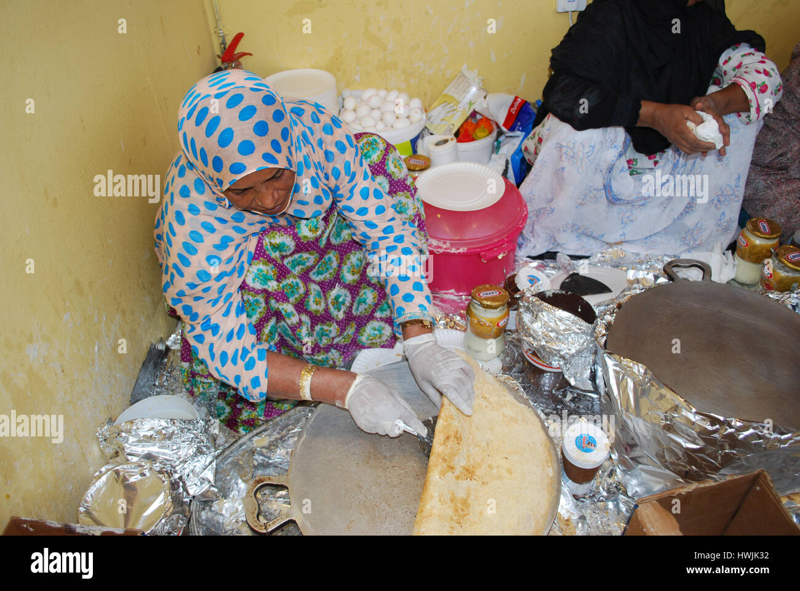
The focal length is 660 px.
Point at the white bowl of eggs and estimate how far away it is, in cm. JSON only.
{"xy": [383, 114], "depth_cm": 231.1}
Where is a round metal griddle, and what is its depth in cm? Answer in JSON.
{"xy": [351, 473], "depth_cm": 124.7}
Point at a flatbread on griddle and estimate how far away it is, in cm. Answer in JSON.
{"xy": [488, 468], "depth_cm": 122.2}
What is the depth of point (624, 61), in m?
1.904
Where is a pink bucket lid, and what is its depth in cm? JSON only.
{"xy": [477, 223], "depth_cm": 176.3}
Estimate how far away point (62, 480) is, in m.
1.226
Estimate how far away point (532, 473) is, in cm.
122.5
